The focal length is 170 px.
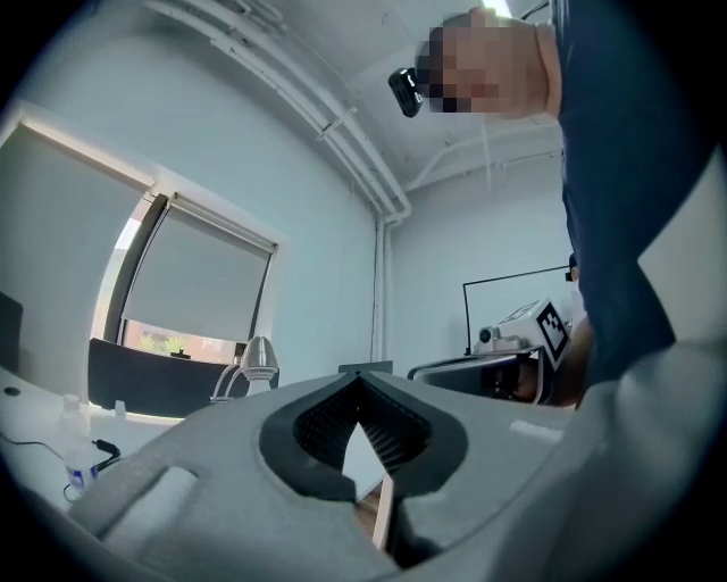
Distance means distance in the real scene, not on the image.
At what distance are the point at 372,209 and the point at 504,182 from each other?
6.442 ft

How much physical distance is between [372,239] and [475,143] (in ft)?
6.647

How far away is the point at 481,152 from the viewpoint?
171.3cm

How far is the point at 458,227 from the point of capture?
1.937 m

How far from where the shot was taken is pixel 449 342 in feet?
5.310

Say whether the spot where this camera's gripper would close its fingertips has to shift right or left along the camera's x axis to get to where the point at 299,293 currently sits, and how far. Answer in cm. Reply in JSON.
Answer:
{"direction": "left", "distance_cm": 41.8}

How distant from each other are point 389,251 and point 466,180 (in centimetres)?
166.8

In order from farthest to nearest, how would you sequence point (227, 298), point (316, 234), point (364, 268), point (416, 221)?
point (416, 221)
point (364, 268)
point (316, 234)
point (227, 298)

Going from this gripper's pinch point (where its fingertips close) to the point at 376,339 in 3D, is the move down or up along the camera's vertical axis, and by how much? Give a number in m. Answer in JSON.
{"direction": "down", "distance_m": 0.466}

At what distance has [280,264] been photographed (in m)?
1.050

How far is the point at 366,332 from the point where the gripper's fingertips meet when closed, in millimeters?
1594

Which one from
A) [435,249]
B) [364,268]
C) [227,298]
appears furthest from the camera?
[435,249]

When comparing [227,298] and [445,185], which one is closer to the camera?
[227,298]

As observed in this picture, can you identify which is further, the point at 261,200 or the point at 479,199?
the point at 479,199

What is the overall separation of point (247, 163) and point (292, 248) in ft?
2.153

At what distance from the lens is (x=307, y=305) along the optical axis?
1118 millimetres

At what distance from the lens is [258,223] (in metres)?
0.934

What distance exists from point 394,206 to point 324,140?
1144 millimetres

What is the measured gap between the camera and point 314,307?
3.821 feet

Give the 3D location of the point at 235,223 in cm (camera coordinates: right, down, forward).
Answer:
(-80.5, -41.5, 91.0)

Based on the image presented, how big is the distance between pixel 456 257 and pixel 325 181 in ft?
5.411

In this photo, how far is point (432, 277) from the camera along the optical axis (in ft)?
6.299

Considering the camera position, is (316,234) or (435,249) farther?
(435,249)

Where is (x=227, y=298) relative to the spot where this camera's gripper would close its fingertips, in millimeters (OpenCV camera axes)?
(-806, 7, 758)

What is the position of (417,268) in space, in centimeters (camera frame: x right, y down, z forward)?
(68.2, -24.0, 204.4)

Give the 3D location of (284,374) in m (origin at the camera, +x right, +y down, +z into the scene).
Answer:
(-0.447, 0.499, 0.881)

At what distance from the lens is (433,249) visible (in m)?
2.020
